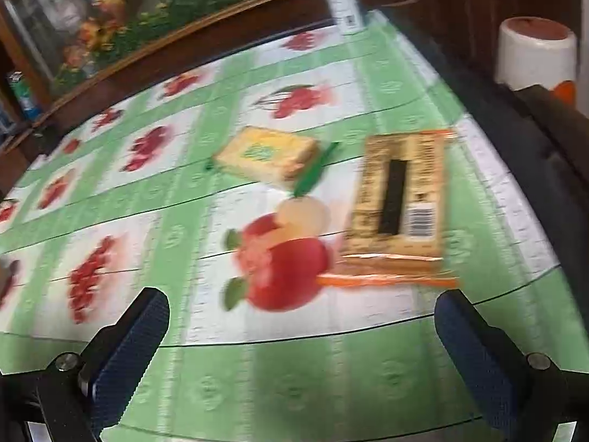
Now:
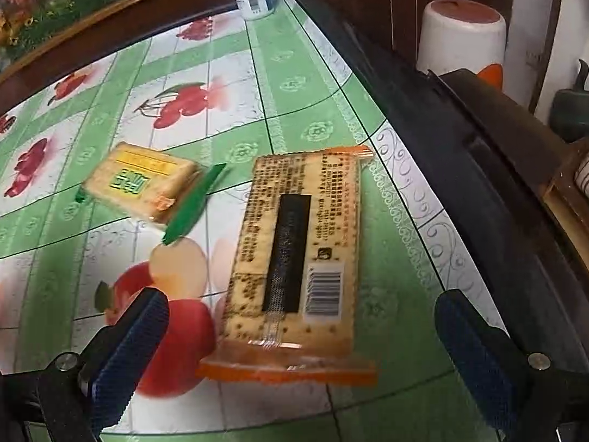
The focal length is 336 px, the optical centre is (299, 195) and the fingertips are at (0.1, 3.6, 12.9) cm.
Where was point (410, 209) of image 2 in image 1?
[485, 174]
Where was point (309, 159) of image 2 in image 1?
[408, 137]
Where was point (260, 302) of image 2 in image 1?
[374, 228]
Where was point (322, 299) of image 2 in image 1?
[419, 226]
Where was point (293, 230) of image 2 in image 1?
[397, 182]
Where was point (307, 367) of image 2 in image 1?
[406, 276]
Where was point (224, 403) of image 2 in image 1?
[332, 313]
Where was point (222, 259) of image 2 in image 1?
[337, 210]
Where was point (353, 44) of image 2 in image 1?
[438, 57]
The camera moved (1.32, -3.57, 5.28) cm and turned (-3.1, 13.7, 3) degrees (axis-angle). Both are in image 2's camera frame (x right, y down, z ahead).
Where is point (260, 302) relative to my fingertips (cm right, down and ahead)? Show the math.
Match in image 1: (374, 228)
Lens distortion: small
Corrected for the turn = (374, 228) rotated by (3.1, -13.7, -3) degrees = (293, 207)
Shift in y = 207 - 302 = -95 px
Pixels from centre = 207 - 195 = 12 px
Depth = (focal length * move down - pixels from centre * move ahead) / shift = (336 * (-3.57) - 12 * 5.28) / (-95) = (-1199.52 - 63.36) / (-95) = -1262.88 / (-95) = 13.3 cm
Right of the camera: about -1.6 cm
Down from the camera: about 4.4 cm
Offset = (right, down, depth) - fingertips = (-1.6, 4.4, 13.3) - (0.1, 3.6, 12.9) = (-1.7, 0.8, 0.4) cm
Between the fingers? yes
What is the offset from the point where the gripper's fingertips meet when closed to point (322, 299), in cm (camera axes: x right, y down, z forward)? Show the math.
Match in image 1: (419, 226)
Lens distortion: small
Corrected for the turn = (419, 226) rotated by (3.1, -13.7, -3) degrees = (335, 203)
Shift in y = 203 - 299 = -96 px
Pixels from centre = 203 - 195 = 8 px
Depth = (focal length * move down - pixels from centre * move ahead) / shift = (336 * (-3.57) - 8 * 5.28) / (-96) = (-1199.52 - 42.24) / (-96) = -1241.76 / (-96) = 12.9 cm
Right of the camera = (x - centre x) * depth / focal length = (322 - 299) * 12.9 / 336 = 0.9 cm
Down from the camera = (y - centre y) * depth / focal length = (299 - 195) * 12.9 / 336 = 4.0 cm
Offset = (right, down, depth) - fingertips = (0.9, 4.0, 12.9) - (0.1, 3.6, 12.9) = (0.8, 0.4, 0.0) cm
Between the fingers? yes
